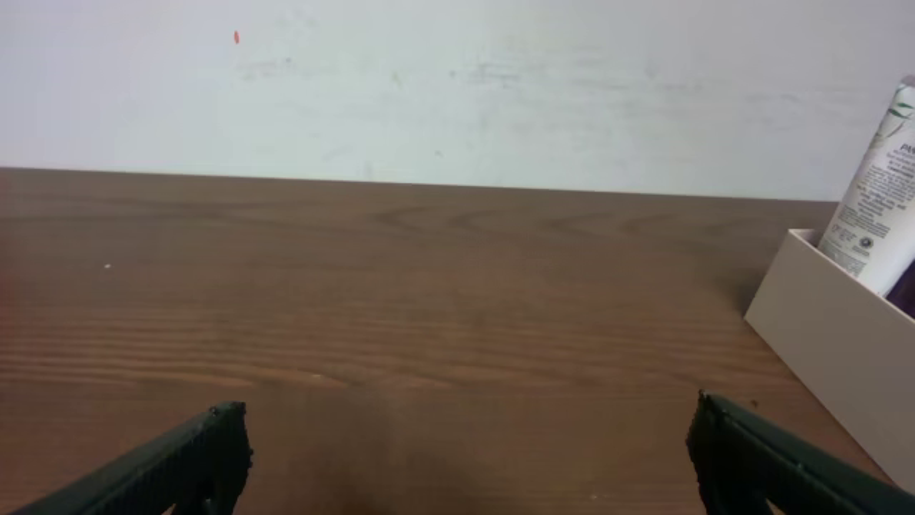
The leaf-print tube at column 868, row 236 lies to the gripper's right.
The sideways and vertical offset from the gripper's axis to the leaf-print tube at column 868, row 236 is 27.6 cm to the right and 5.2 cm down.
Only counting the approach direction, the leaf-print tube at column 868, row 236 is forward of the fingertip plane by 21.6 cm.
